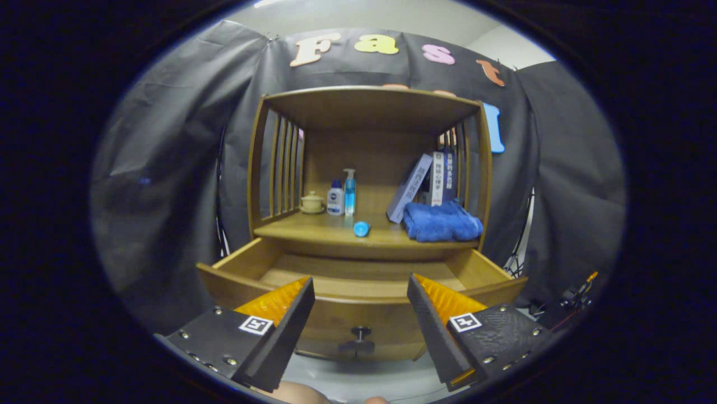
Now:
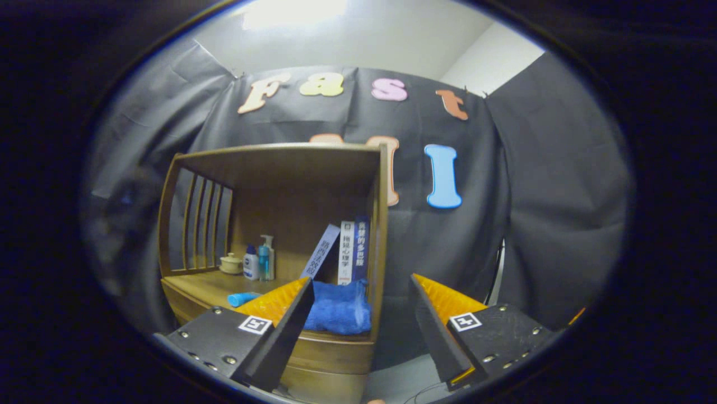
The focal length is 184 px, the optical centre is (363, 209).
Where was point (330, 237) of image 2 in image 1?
[425, 164]
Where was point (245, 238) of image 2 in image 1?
[320, 176]
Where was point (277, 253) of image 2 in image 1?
[358, 187]
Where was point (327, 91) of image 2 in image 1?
[383, 49]
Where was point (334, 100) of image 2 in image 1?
[392, 58]
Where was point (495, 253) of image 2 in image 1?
[527, 199]
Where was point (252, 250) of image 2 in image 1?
[338, 184]
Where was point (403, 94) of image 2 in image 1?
[451, 59]
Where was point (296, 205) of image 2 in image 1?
[376, 143]
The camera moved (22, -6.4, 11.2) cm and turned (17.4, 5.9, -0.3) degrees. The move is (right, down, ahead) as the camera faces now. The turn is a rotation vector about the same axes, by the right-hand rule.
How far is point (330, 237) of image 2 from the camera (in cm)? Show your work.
Match in image 1: (425, 164)
Lens distortion: too large to triangulate
Depth by eye ≈ 44.8 cm
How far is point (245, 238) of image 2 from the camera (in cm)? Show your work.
Match in image 1: (320, 176)
Lens distortion: too large to triangulate
Depth by eye ≈ 59.4 cm
